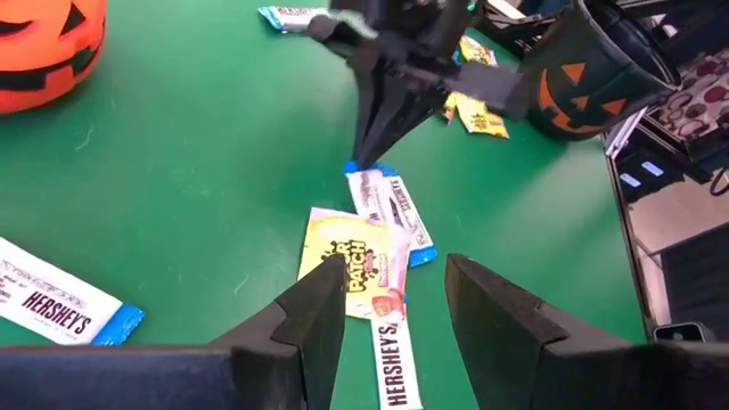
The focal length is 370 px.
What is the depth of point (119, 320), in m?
0.198
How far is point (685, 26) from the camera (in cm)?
52.5
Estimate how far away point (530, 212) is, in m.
0.417
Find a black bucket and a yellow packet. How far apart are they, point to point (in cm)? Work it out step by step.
Black bucket: pixel (598, 68), depth ≈ 41.7 cm
Yellow packet: pixel (373, 244), depth ≈ 29.0 cm
Difference across the image ≈ 32.0 cm
Depth difference = 41.7 - 29.0 = 12.7 cm
Total distance = sqrt(difference across the image^2 + depth difference^2) = sqrt(32.0^2 + 12.7^2) = 34.4 cm
